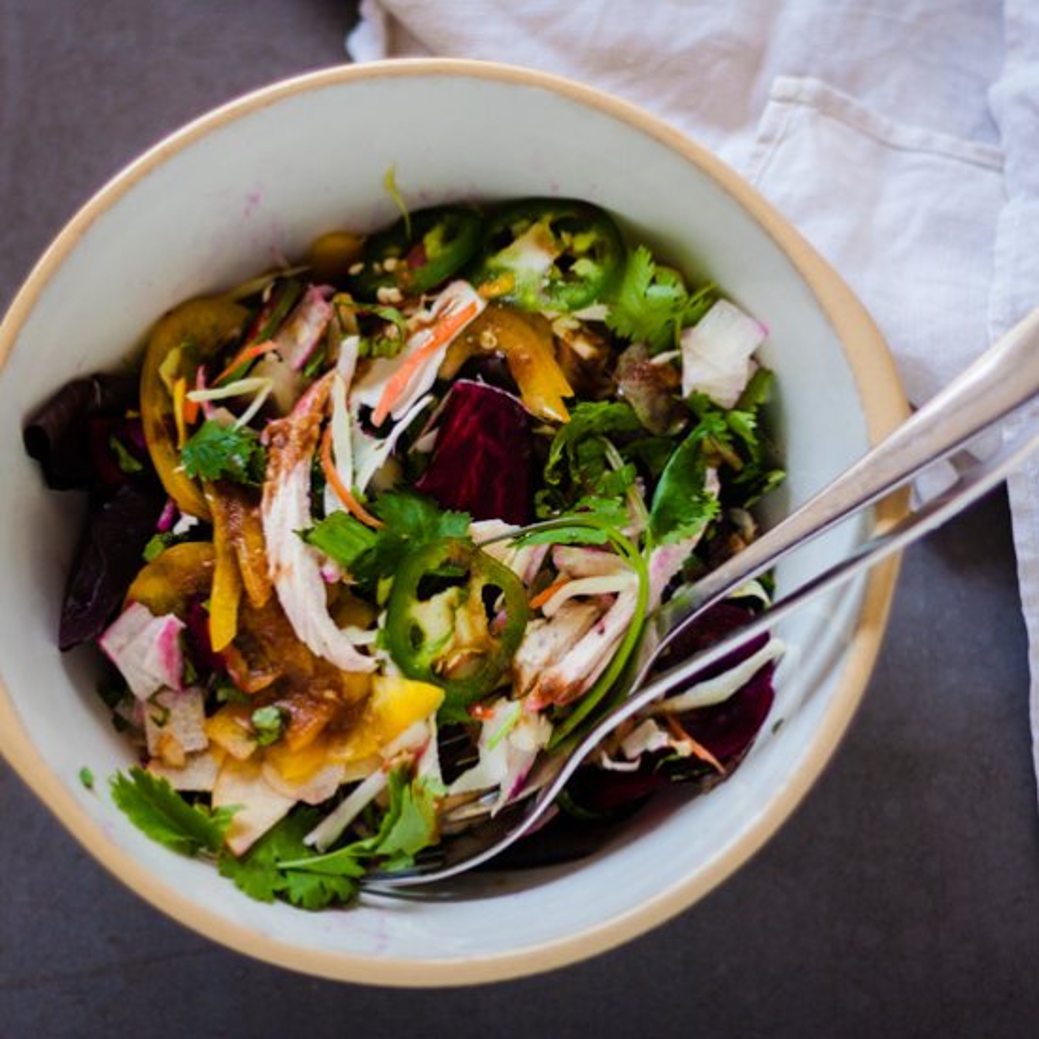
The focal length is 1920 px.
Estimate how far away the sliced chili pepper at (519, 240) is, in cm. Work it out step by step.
Edge pixels: (478, 261), (626, 260)
Actual size: about 3.4 cm
Apparent size = sqrt((626 - 478)^2 + (261 - 260)^2) = 148 px
Distance from the camera = focal length * actual size / apparent size = 1920 * 3.4 / 148 = 44.1 cm
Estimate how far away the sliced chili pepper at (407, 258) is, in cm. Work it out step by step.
Edge pixels: (350, 282), (483, 216)
Actual size: about 3.4 cm
Apparent size = sqrt((483 - 350)^2 + (282 - 216)^2) = 148 px
Distance from the camera = focal length * actual size / apparent size = 1920 * 3.4 / 148 = 44.1 cm
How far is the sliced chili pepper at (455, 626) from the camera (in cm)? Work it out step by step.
Edge pixels: (398, 565), (509, 669)
Actual size: about 3.3 cm
Apparent size = sqrt((509 - 398)^2 + (669 - 565)^2) = 152 px
Distance from the camera = focal length * actual size / apparent size = 1920 * 3.3 / 152 = 41.7 cm
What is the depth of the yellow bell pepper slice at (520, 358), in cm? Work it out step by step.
Edge pixels: (451, 345), (573, 396)
Actual size: about 3.0 cm
Apparent size = sqrt((573 - 451)^2 + (396 - 345)^2) = 132 px
Distance from the camera = focal length * actual size / apparent size = 1920 * 3.0 / 132 = 43.6 cm
